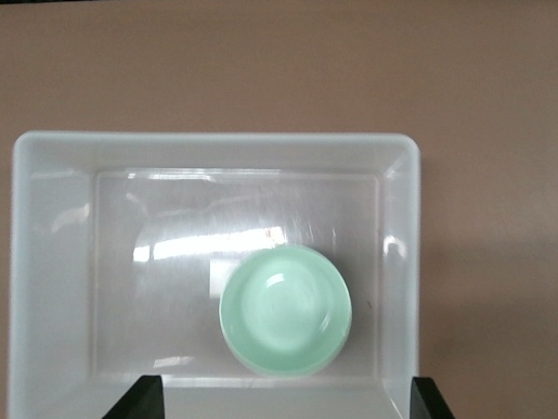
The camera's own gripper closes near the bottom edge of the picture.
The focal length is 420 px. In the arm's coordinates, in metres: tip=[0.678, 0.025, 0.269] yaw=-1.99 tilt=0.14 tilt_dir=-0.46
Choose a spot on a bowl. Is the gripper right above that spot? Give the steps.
Bowl: pixel (285, 310)
Going straight down, the gripper lands at: (303, 318)
Gap right in the picture ≈ -0.018 m
Gap up in the picture ≈ 0.008 m
Picture right, in the arm's axes = (cos(yaw), sin(yaw)) = (cos(-1.99), sin(-1.99)) = (-0.407, -0.913)
Picture up, in the arm's axes = (-sin(yaw), cos(yaw)) = (0.913, -0.407)
Move = gap right × picture right + gap up × picture up = -0.018 × (-0.407, -0.913) + 0.008 × (0.913, -0.407) = (0.015, 0.013) m
Target = tip + move = (0.678, 0.025) + (0.015, 0.013) = (0.693, 0.038) m
Distance to move = √(0.015² + 0.013²) = 0.01985 m
Lined up (within 0.02 m)? 0.01985 < 0.02, so yes
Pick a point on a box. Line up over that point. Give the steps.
Box: pixel (49, 292)
Going straight down, the gripper lands at: (303, 318)
Gap right in the picture ≈ -0.221 m
Gap up in the picture ≈ 0.035 m
Picture right, in the arm's axes = (cos(yaw), sin(yaw)) = (cos(-1.99), sin(-1.99)) = (-0.407, -0.913)
Picture up, in the arm's axes = (-sin(yaw), cos(yaw)) = (0.913, -0.407)
Move = gap right × picture right + gap up × picture up = -0.221 × (-0.407, -0.913) + 0.035 × (0.913, -0.407) = (0.122, 0.188) m
Target = tip + move = (0.678, 0.025) + (0.122, 0.188) = (0.800, 0.213) m
Distance to move = √(0.122² + 0.188²) = 0.224 m
Lined up before the move (within 0.02 m)? 0.224 ≥ 0.02, so no
